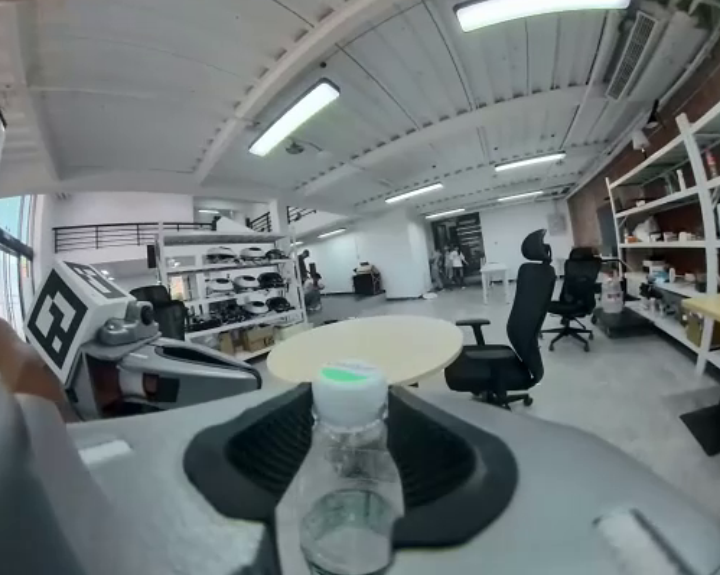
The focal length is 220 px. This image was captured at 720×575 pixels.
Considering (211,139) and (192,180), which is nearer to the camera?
(211,139)

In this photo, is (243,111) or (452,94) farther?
(452,94)

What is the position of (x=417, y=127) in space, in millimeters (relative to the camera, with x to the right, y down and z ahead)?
(747, -2026, 2369)

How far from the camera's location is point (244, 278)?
8.900 feet

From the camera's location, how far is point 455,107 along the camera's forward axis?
198.0 centimetres

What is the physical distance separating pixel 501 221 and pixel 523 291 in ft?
16.39

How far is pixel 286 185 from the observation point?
354.3 cm

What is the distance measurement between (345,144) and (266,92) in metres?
1.49

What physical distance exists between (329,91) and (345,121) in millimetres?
995

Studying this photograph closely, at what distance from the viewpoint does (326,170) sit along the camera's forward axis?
3.29 meters

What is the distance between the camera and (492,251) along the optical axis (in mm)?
5228

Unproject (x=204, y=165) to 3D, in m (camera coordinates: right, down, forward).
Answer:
(-1.929, -1.534, 2.145)

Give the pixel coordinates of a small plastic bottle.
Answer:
(349, 507)

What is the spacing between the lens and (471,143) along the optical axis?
279.3 cm

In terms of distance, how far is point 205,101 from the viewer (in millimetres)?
1321

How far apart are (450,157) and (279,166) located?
2.79 m

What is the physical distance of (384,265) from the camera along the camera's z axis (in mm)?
5691

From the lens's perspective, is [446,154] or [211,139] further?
[446,154]
